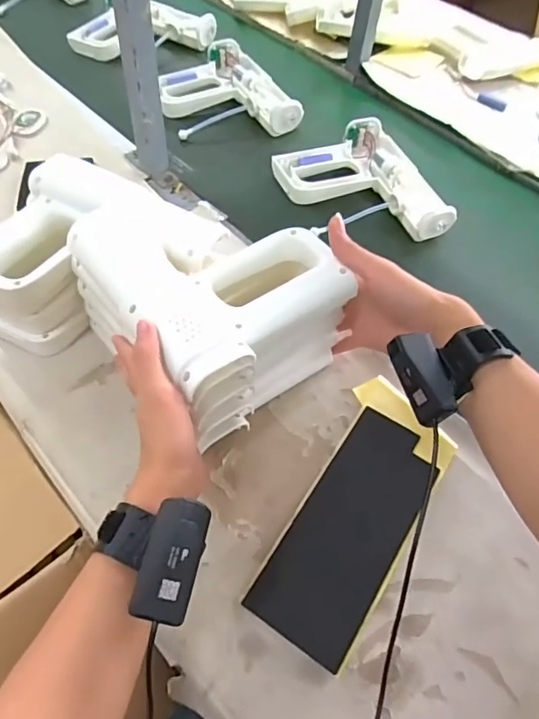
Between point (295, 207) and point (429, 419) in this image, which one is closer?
point (429, 419)

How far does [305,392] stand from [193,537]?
252mm

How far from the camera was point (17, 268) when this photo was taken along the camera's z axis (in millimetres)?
487

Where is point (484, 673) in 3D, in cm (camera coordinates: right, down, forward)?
(17.1, 25.0, 40.7)

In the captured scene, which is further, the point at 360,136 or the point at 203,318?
the point at 360,136

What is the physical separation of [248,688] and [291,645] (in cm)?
4.5

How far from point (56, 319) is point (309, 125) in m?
0.632

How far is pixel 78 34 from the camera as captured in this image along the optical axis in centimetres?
91.4

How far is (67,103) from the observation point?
31.94 inches

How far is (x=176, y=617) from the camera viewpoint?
0.301 metres

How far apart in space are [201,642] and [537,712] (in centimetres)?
26.3

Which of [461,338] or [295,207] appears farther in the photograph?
[295,207]

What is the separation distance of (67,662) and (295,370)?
1.019 feet

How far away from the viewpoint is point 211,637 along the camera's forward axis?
1.350 ft

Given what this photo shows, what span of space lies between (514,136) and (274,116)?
38.1 cm

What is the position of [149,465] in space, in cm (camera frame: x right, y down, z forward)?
(-8.6, 7.6, 36.4)

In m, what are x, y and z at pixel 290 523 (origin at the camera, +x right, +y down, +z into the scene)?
(0.019, 0.149, 0.462)

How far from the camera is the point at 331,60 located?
92.2 cm

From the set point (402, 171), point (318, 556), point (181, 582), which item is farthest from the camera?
point (402, 171)

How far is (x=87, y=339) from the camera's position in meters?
0.553

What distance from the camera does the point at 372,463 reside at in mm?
482

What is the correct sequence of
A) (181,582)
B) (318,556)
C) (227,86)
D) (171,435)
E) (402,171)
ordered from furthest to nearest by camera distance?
(227,86), (402,171), (318,556), (171,435), (181,582)

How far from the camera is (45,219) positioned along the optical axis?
504 millimetres
